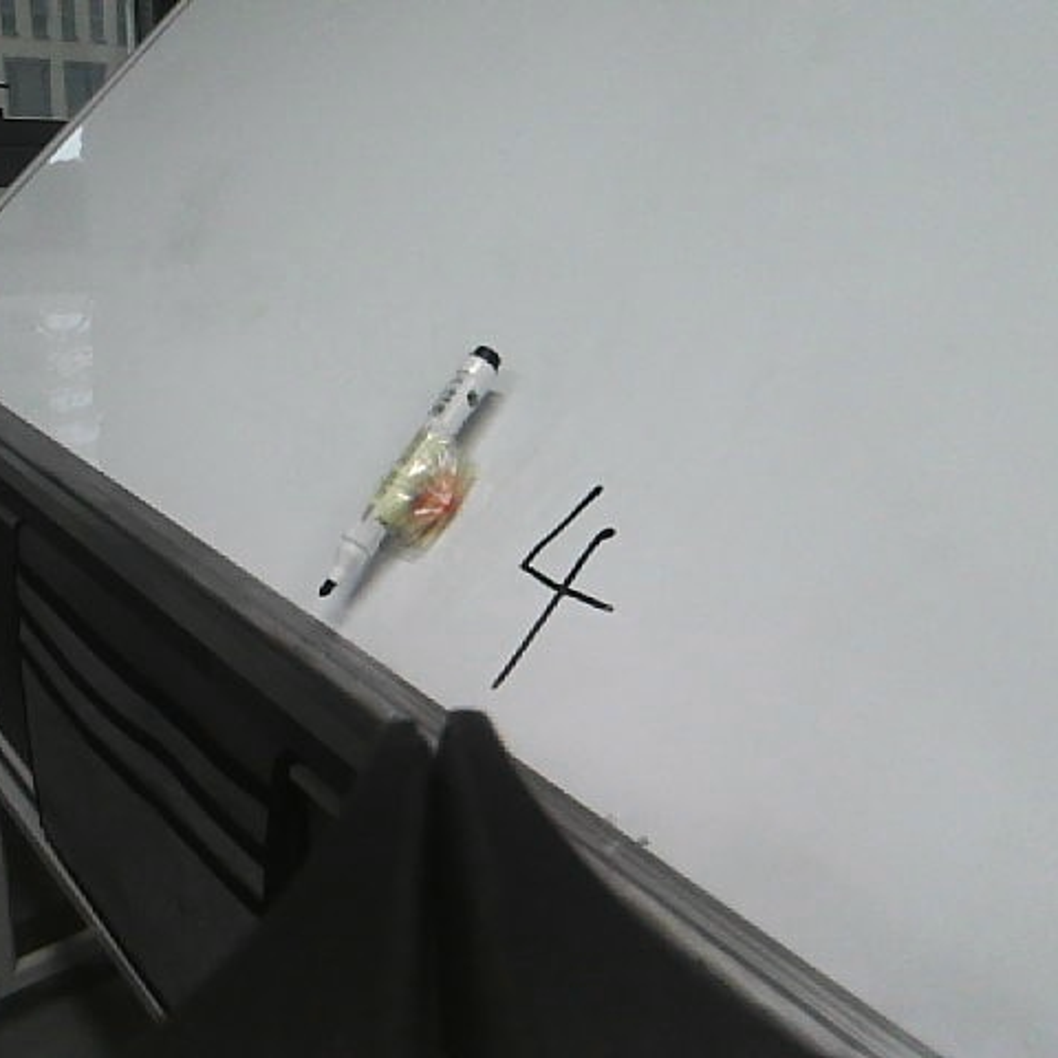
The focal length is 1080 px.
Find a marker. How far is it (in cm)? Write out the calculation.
Pixel: (474, 380)
Edge pixels: (323, 595), (493, 351)
Span in pixels = √((493 − 323)² + (595 − 351)²) = 297 px
Physical span ≈ 12.8 cm
Depth = focal length × physical span / span in pixels = 1080 × 12.8 / 297 = 46.5 cm
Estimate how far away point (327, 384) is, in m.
0.553
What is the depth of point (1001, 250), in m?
0.380
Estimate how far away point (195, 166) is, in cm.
76.3
